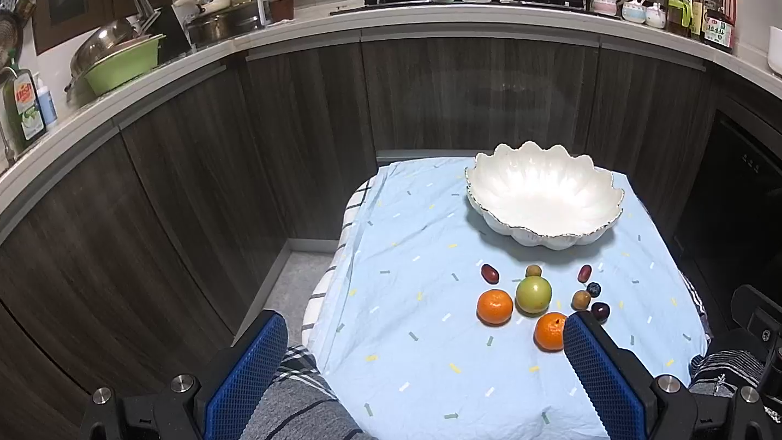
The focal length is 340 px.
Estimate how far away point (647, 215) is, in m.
0.551
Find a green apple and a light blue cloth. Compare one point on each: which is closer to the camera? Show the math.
Green apple: pixel (533, 291), depth ~ 40.6 cm
Light blue cloth: pixel (445, 387), depth ~ 34.7 cm
Compare the depths: 34.7 < 40.6
Answer: light blue cloth
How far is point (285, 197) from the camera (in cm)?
107.0
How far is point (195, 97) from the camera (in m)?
0.645
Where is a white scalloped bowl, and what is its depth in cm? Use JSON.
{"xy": [533, 195], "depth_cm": 63.7}
